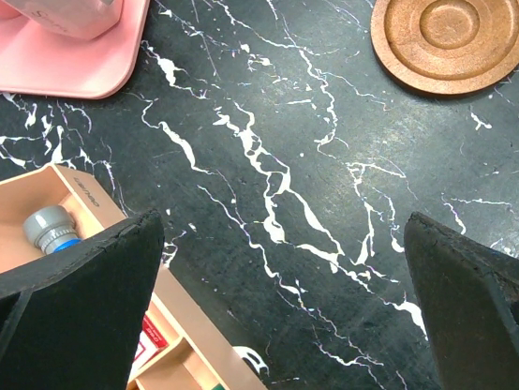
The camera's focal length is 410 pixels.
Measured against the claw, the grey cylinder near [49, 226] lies left.
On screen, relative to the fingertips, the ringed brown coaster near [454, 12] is higher.
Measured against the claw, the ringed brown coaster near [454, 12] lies right.
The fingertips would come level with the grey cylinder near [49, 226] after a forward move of 76 millimeters.
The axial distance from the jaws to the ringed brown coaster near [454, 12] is 187 millimeters.
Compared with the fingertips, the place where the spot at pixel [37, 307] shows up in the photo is lower.
